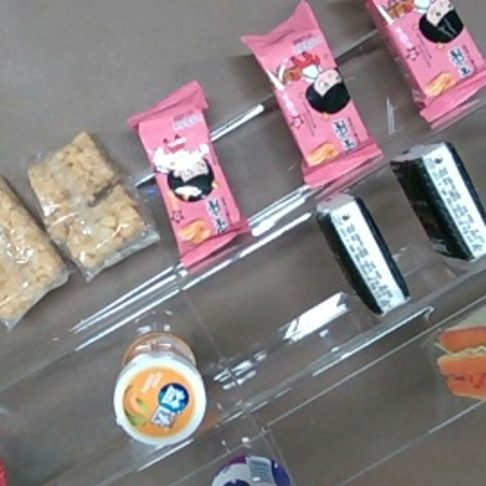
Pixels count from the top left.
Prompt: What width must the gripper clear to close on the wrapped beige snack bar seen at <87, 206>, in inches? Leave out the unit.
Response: 2.7

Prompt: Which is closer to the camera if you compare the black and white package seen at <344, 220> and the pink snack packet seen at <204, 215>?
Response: black and white package

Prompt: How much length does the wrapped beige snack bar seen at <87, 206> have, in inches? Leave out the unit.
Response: 4.0

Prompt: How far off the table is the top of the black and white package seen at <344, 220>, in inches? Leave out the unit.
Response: 5.7

